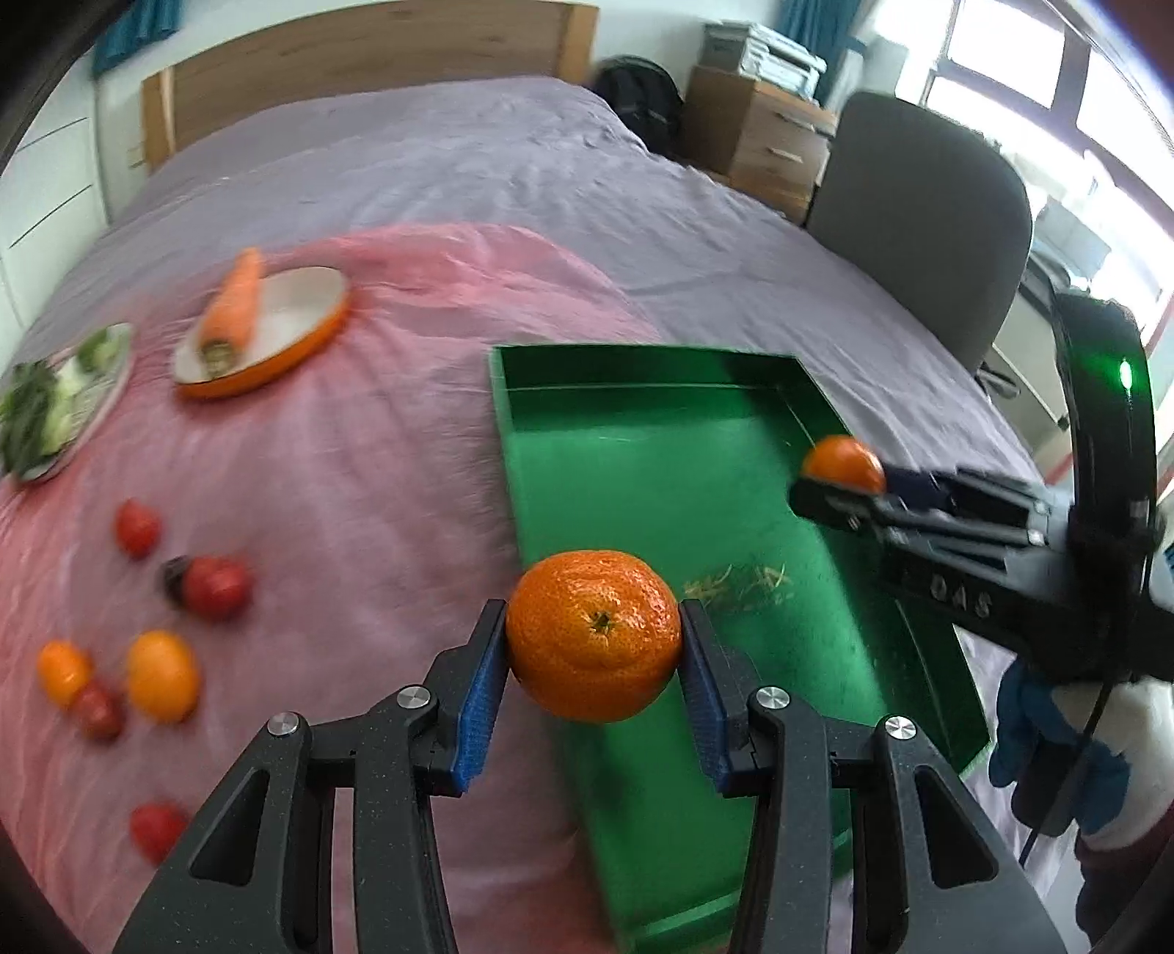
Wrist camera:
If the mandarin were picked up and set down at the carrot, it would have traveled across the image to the left.
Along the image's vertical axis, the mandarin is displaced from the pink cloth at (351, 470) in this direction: down.
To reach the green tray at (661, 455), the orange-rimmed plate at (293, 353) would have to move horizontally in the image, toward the right.
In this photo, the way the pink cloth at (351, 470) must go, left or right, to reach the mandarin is right.
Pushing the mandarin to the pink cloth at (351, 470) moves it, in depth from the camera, farther
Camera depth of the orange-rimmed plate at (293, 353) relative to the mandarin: farther.
